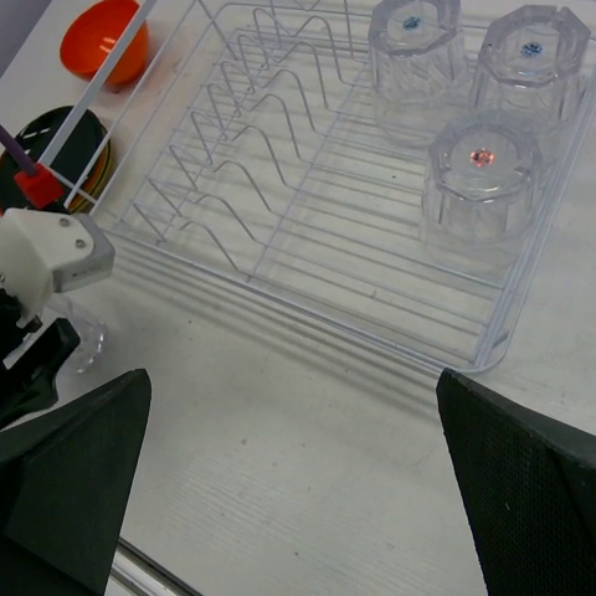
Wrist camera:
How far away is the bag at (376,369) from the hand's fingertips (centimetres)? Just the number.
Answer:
bag not visible
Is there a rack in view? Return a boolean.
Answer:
true
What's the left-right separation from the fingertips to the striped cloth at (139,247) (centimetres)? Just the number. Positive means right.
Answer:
not found
